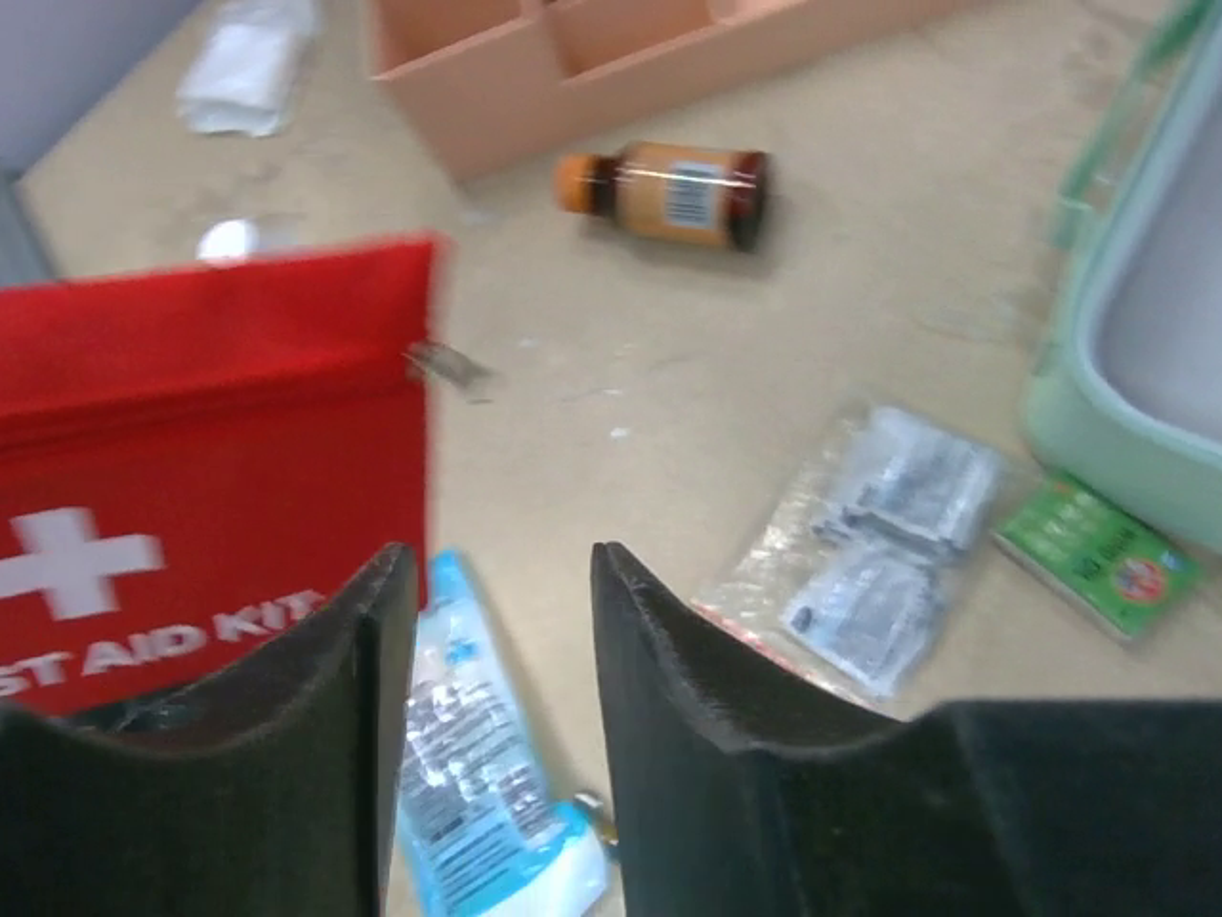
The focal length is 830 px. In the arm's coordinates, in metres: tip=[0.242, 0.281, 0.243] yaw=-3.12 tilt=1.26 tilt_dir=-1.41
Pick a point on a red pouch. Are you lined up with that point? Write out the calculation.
Red pouch: pixel (39, 488)
Where the gripper would land if lowered vertically: (713, 673)
Offset right in the picture ≈ -0.097 m
Offset up in the picture ≈ 0.018 m
Picture right, in the arm's axes = (cos(yaw), sin(yaw)) = (cos(-3.12), sin(-3.12)) = (-1.000, -0.022)
Picture up, in the arm's axes = (-sin(yaw), cos(yaw)) = (0.022, -1.000)
Move = offset right · picture right + offset up · picture up = -0.097 · (-1.000, -0.022) + 0.018 · (0.022, -1.000) = (0.097, -0.016) m
Goal = tip + move = (0.242, 0.281) + (0.097, -0.016) = (0.339, 0.265) m
Distance to move = √(0.097² + (-0.016)²) = 0.098 m
Lined up (within 0.02 m)? 0.098 ≥ 0.02, so no
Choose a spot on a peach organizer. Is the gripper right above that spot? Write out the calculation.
Peach organizer: pixel (510, 75)
Where the gripper would land if lowered vertically: (713, 673)
Offset right in the picture ≈ -0.064 m
Offset up in the picture ≈ 0.280 m
Picture right, in the arm's axes = (cos(yaw), sin(yaw)) = (cos(-3.12), sin(-3.12)) = (-1.000, -0.022)
Picture up, in the arm's axes = (-sin(yaw), cos(yaw)) = (0.022, -1.000)
Move = offset right · picture right + offset up · picture up = -0.064 · (-1.000, -0.022) + 0.280 · (0.022, -1.000) = (0.070, -0.279) m
Goal = tip + move = (0.242, 0.281) + (0.070, -0.279) = (0.312, 0.002) m
Distance to move = √(0.070² + (-0.279)²) = 0.288 m
Lined up (within 0.02 m)? 0.288 ≥ 0.02, so no
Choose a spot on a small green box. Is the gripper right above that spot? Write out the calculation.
Small green box: pixel (1072, 539)
Where the gripper would land if lowered vertically: (713, 673)
Offset right in the picture ≈ 0.136 m
Offset up in the picture ≈ 0.041 m
Picture right, in the arm's axes = (cos(yaw), sin(yaw)) = (cos(-3.12), sin(-3.12)) = (-1.000, -0.022)
Picture up, in the arm's axes = (-sin(yaw), cos(yaw)) = (0.022, -1.000)
Move = offset right · picture right + offset up · picture up = 0.136 · (-1.000, -0.022) + 0.041 · (0.022, -1.000) = (-0.135, -0.044) m
Goal = tip + move = (0.242, 0.281) + (-0.135, -0.044) = (0.107, 0.237) m
Distance to move = √((-0.135)² + (-0.044)²) = 0.142 m
Lined up (within 0.02 m)? 0.142 ≥ 0.02, so no
